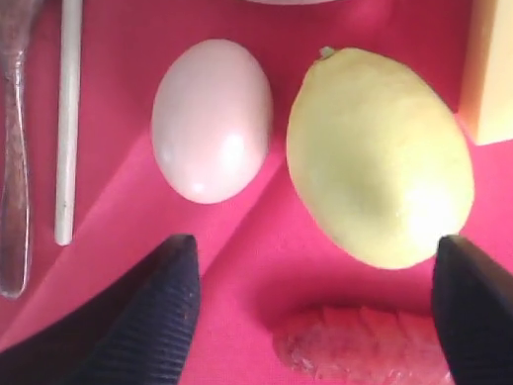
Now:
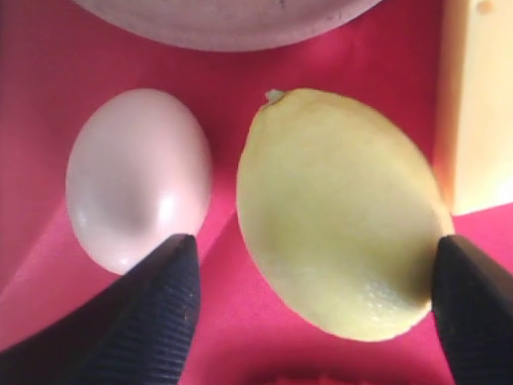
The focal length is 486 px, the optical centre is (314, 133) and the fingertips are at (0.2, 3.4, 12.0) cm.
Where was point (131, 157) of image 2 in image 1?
[208, 100]
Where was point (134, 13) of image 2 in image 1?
out of view
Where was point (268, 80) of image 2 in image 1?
[323, 35]
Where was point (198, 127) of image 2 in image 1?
[262, 76]
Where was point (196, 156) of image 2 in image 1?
[261, 100]
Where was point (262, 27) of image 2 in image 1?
out of view
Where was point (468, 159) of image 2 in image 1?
[492, 96]
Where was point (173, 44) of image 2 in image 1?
out of view
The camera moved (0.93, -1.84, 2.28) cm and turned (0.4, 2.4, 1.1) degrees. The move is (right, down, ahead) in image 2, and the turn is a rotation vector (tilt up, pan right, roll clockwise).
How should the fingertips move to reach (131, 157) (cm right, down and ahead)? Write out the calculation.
In image 1: (208, 100)
Lens distortion: small
Without the rotation = (208, 100) rotated by (-0.4, -2.4, -1.1) degrees = (186, 105)
Shift in x = 186 - 131 = 55 px
Pixels from centre = 186 - 314 = -128 px
Depth = (focal length * move right - pixels from centre * move ahead) / shift = (486 * 0.93 - (-128) * 2.28) / 55 = (451.98 - (-291.84)) / 55 = 743.82 / 55 = 13.5 cm
Right of the camera = (x - centre x) * depth / focal length = (131 - 314) * 13.5 / 486 = -5.1 cm
Down from the camera = (y - centre y) * depth / focal length = (157 - 133) * 13.5 / 486 = 0.7 cm
From the fingertips = (right, down, depth) - fingertips = (-5.1, 0.7, 13.5) - (0.2, 3.4, 12.0) = (-5.3, -2.7, 1.5) cm
If I closed now, would that point be between the fingertips? no
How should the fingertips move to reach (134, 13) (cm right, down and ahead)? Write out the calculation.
In image 1: out of view, so can't triangulate
Estimated depth: about 14.3 cm
Right of the camera = (x - centre x) * depth / focal length = (134 - 314) * 14.3 / 486 = -5.3 cm
Down from the camera = (y - centre y) * depth / focal length = (13 - 133) * 14.3 / 486 = -3.5 cm
From the fingertips = (right, down, depth) - fingertips = (-5.3, -3.5, 14.3) - (0.2, 3.4, 12.0) = (-5.5, -6.9, 2.3) cm
If I closed now, would that point be between the fingertips? no
